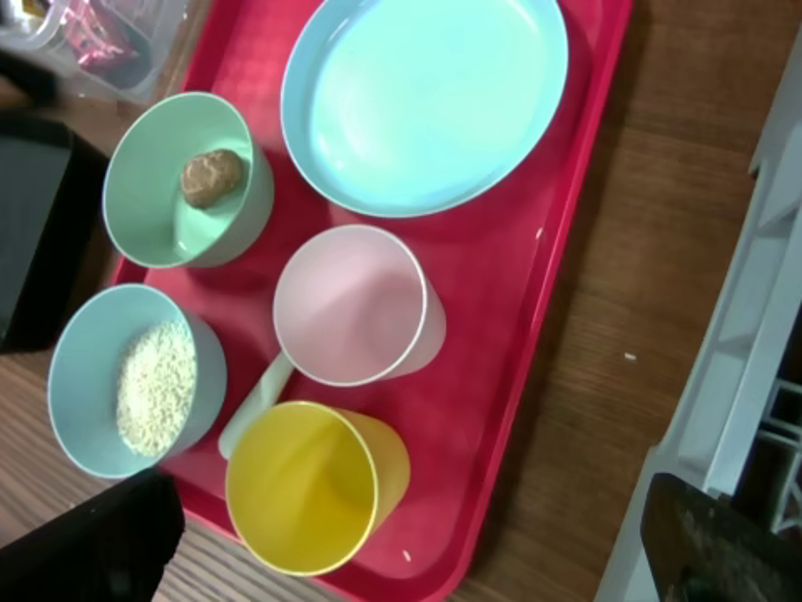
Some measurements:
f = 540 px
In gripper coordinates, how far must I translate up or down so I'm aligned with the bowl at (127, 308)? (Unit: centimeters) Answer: 8.4 centimeters down
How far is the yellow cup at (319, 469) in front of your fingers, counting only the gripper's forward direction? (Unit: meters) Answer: 0.173 meters
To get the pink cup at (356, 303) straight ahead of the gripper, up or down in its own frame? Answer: down
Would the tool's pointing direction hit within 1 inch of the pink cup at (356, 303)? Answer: no
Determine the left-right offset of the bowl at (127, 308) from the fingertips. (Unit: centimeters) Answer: 18.7 centimeters left
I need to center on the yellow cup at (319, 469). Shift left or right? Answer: left
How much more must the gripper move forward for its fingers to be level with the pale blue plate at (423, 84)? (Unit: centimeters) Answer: 30.7 centimeters
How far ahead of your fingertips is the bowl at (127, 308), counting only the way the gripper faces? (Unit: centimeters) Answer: 25.2 centimeters
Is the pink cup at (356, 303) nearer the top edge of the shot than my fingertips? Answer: yes
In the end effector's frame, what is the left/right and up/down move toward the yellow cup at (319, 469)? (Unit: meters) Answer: 0.051 meters left, then 0.149 meters down
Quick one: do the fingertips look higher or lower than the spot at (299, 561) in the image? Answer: higher
